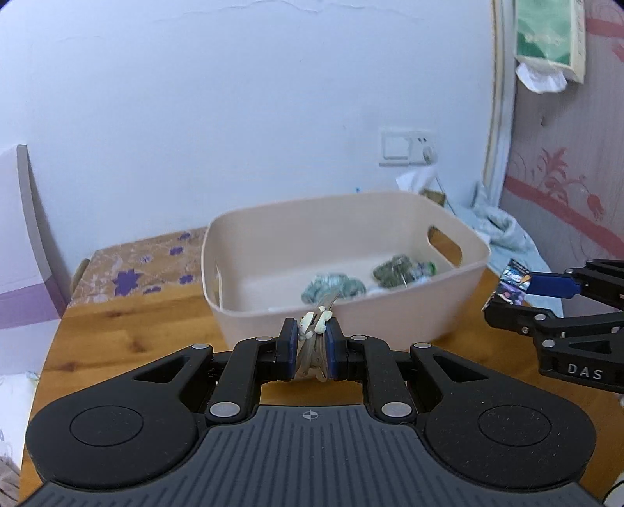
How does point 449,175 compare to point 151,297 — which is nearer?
point 151,297

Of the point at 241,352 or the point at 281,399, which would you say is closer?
the point at 241,352

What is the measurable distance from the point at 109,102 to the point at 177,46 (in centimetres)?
16.5

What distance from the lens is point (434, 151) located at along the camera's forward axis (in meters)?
0.665

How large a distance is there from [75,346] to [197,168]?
39.7cm

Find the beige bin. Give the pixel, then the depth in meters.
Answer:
(390,320), 0.245 meters

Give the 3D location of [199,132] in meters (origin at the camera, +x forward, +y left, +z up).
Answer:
(0.492, 0.215, 0.235)

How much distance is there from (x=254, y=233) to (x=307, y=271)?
10.1cm

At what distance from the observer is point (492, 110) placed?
2.129 feet

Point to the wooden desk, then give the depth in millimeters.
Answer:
(129,328), 341 millimeters

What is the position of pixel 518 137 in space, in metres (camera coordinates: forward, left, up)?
(0.620, -0.589, 0.336)

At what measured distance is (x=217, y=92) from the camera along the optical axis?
0.461 metres

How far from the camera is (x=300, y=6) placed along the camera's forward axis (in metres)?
0.407

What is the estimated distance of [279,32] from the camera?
429mm

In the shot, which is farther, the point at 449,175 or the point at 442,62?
the point at 449,175

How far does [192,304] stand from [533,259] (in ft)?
2.459

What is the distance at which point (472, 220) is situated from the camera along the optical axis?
657 mm

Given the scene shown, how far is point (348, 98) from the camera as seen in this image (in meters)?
0.542

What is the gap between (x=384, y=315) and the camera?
0.238 metres
